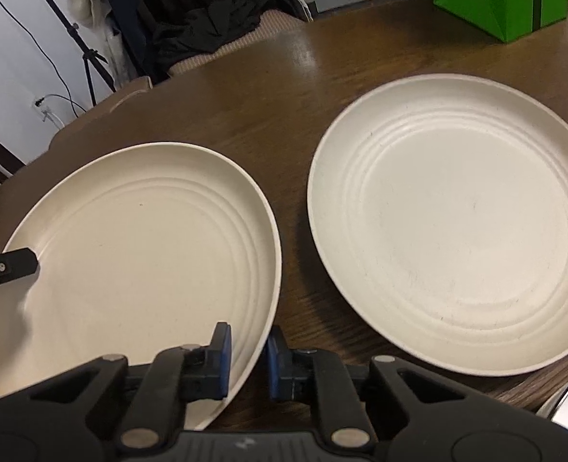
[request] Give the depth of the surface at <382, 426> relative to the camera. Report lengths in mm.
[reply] 73 millimetres, roughly.
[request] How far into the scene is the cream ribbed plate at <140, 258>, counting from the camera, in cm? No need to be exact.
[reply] The depth is 19 centimetres.
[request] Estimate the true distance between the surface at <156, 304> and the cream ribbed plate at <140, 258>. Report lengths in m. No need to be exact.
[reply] About 0.03 metres apart.
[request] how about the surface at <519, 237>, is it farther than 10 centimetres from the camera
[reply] Yes.
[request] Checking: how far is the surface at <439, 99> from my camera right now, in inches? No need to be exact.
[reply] About 9 inches.
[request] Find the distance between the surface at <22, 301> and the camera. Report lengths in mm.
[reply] Its depth is about 177 millimetres.
